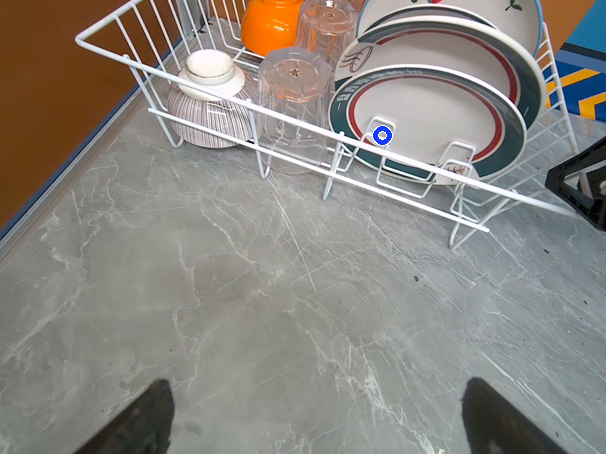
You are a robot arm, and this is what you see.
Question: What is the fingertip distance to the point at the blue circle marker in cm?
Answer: 27.0

